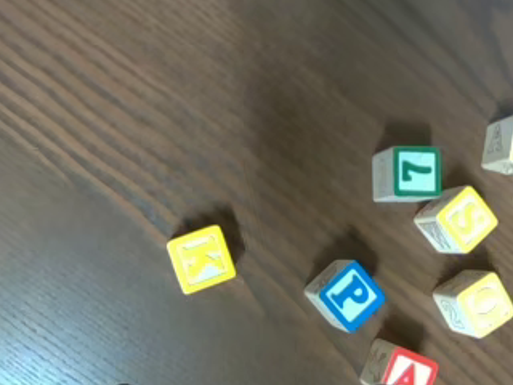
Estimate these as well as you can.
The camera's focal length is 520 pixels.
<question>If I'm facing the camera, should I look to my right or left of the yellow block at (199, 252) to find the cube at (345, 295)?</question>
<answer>left</answer>
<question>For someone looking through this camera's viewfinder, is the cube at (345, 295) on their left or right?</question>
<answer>right</answer>
